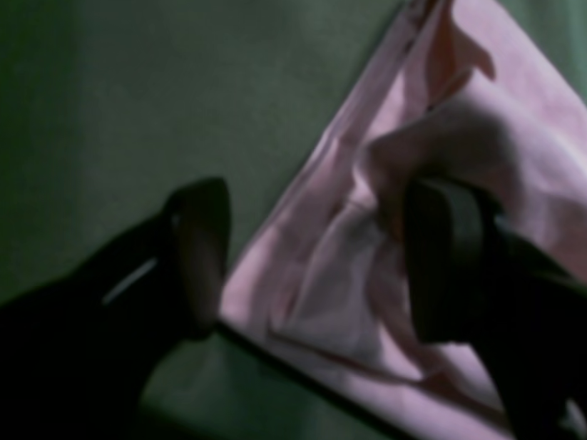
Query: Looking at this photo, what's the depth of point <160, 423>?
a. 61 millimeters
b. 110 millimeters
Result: b.
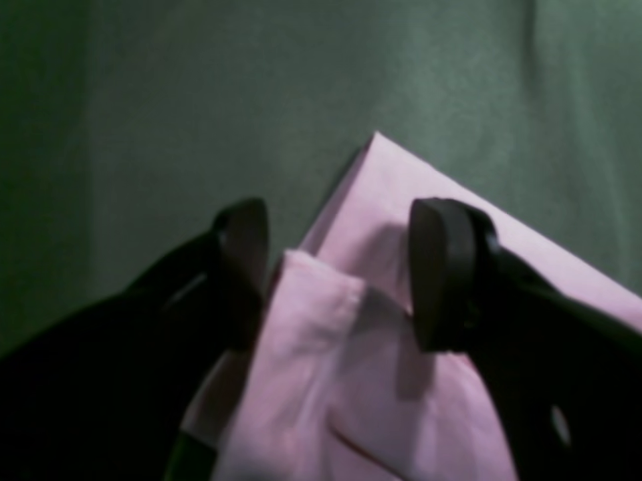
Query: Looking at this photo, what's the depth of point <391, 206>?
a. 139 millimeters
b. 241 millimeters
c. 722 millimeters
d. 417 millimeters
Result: a.
